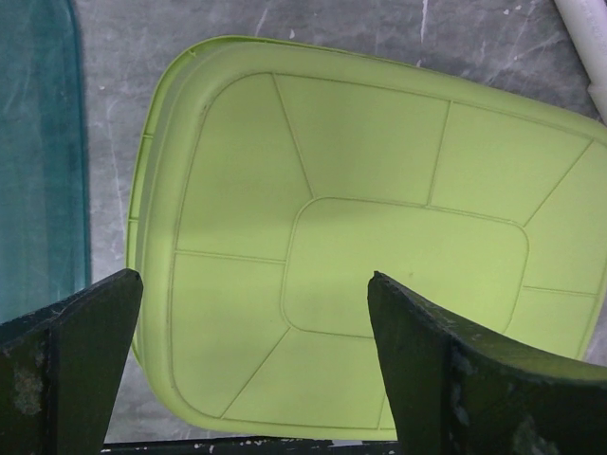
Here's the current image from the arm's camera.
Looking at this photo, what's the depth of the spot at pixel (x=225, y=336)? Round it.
Estimated at 0.24 metres.
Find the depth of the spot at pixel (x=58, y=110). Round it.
It's 0.26 metres away.
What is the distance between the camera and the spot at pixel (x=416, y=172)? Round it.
Looks like 0.25 metres.
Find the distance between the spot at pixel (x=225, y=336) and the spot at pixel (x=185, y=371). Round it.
I get 0.03 metres.
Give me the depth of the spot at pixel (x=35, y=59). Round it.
Maybe 0.25 metres.
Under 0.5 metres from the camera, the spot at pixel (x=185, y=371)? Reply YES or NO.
YES
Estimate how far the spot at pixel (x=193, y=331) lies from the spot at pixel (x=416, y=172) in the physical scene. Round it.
Just about 0.16 metres.
